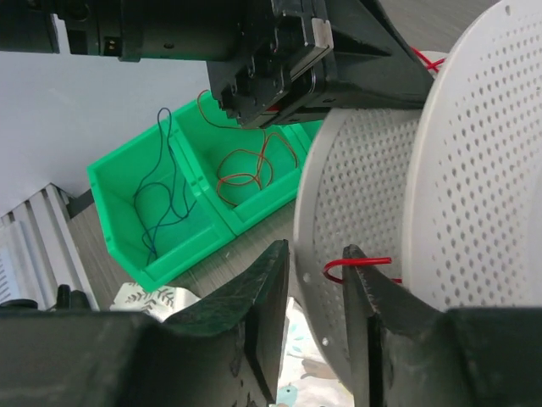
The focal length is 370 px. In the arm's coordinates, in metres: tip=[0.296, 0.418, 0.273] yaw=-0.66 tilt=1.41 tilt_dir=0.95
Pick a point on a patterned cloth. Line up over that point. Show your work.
Patterned cloth: pixel (312, 387)
Where the gripper would land: (314, 252)
Gap right in the picture ~ -0.059 m
Gap up in the picture ~ -0.032 m
Picture right, in the arm's axes = (cos(yaw), sin(yaw)) = (cos(-0.66), sin(-0.66)) = (0.790, -0.613)
Picture up, in the arm's axes = (-sin(yaw), cos(yaw)) = (0.613, 0.790)
Move = gap right * picture right + gap up * picture up = -0.059 * (0.790, -0.613) + (-0.032) * (0.613, 0.790) = (-0.066, 0.011) m
New position = tip + move = (0.296, 0.418) + (-0.066, 0.011) = (0.230, 0.429) m
Distance to move = sqrt((-0.066)**2 + 0.011**2) = 0.067 m
Lined up before the move (within 0.02 m)? 0.067 >= 0.02, so no
